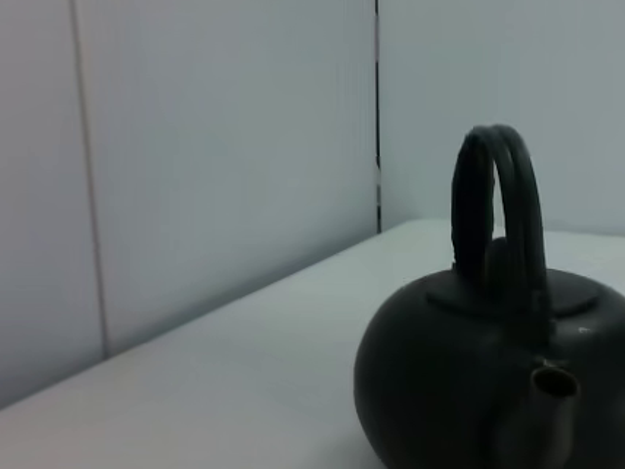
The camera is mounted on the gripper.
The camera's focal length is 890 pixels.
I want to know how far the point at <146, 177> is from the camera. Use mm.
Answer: Roughly 601 mm from the viewpoint.
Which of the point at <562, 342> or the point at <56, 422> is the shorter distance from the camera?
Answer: The point at <562, 342> is closer to the camera.
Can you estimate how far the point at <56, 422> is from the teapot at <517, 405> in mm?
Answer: Around 265 mm.
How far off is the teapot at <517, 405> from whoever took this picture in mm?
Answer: Maybe 315 mm.
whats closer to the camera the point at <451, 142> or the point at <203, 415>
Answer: The point at <203, 415>, it seems.
